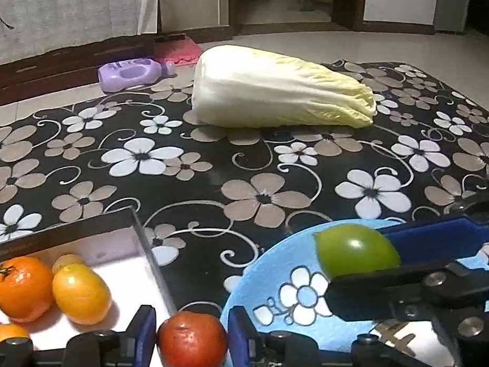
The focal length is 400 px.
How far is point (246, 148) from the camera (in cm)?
38.8
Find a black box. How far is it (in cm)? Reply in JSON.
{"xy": [25, 246], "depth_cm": 24.5}
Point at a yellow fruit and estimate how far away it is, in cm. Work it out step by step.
Position in the image: (81, 291)
Edges: (58, 270), (104, 319)
Size in pixels = sqrt((104 - 58)^2 + (319 - 270)^2) = 67 px
True size ≈ 4.0 cm
Distance from the camera = focal length * true size / size in pixels = 400 * 4.0 / 67 = 23.9 cm
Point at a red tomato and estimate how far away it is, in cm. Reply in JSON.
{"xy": [192, 350], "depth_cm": 14.1}
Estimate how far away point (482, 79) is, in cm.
186.8
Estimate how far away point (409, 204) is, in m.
0.319
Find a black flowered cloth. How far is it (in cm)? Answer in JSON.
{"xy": [141, 167], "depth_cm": 36.7}
